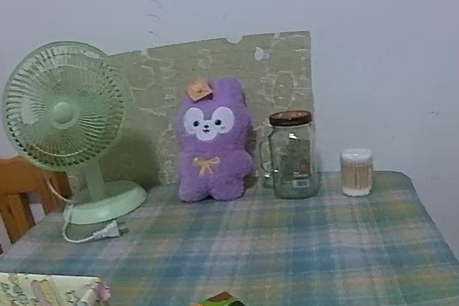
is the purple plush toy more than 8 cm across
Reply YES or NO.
YES.
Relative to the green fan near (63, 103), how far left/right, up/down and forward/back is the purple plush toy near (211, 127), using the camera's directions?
Right by 21.2 cm; down by 2.1 cm; forward by 14.0 cm.
